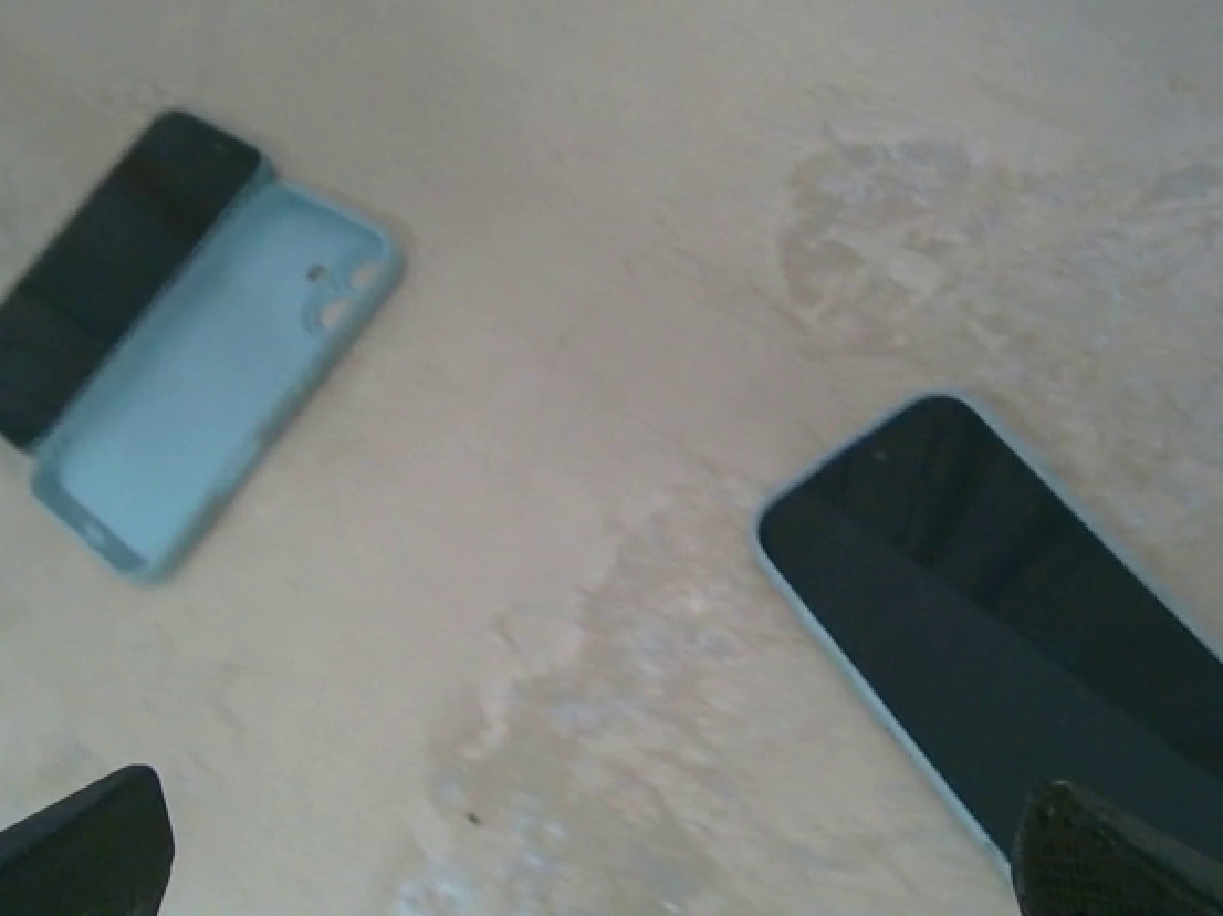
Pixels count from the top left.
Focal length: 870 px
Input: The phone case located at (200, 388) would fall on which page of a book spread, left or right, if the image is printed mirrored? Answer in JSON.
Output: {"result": "right"}
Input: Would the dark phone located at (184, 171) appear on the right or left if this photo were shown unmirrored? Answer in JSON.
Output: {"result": "left"}
